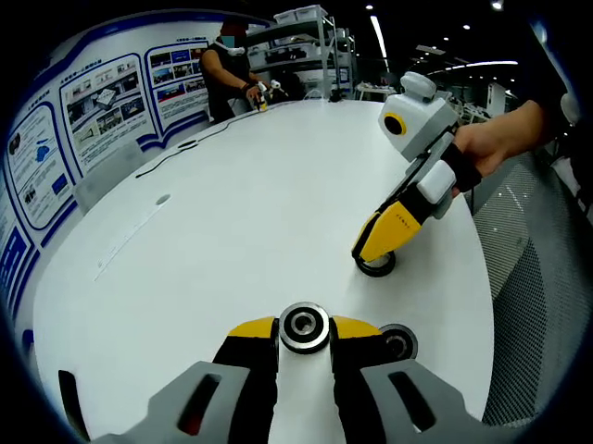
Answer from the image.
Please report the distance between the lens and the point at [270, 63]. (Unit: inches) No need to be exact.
Depth: 70 inches.
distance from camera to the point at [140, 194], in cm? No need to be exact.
Looks like 43 centimeters.
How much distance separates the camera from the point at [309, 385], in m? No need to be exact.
0.12 meters, roughly.
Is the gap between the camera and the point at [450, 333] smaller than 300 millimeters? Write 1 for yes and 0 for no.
1
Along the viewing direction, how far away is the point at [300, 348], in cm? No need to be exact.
Looks like 13 centimeters.
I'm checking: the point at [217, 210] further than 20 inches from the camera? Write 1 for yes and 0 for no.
0
